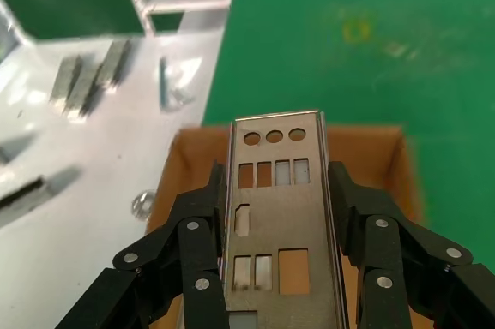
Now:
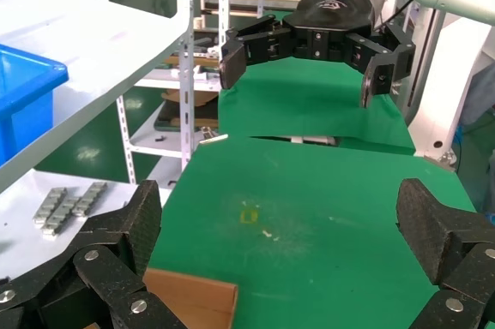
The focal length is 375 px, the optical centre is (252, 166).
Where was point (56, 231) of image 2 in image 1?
[83, 111]
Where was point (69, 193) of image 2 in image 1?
[85, 62]
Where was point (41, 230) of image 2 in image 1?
[64, 113]
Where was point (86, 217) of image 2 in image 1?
[116, 86]
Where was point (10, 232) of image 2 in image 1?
[28, 122]
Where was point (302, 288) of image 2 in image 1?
[483, 118]
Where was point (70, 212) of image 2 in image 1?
[94, 84]
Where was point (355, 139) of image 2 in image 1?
out of view
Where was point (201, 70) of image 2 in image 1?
out of view
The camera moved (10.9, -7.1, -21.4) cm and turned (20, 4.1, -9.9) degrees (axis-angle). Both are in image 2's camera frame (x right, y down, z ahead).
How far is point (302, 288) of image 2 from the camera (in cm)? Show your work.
In image 1: (483, 118)
Lens distortion: small
Corrected for the turn = (483, 118) rotated by (-20, -4.1, 9.9) degrees = (448, 288)
Disparity in x = 448 - 302 = 146 px
Pixels from centre = 448 - 252 = 196 px
Depth = (focal length * move right - pixels from centre * move ahead) / disparity = (375 * 10.9 - 196 * (-21.4)) / 146 = (4087.5 - (-4194.4)) / 146 = 8281.9 / 146 = 56.7 cm
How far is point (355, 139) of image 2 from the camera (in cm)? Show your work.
In image 1: out of view, so can't triangulate
Depth by eye ~ 142.0 cm
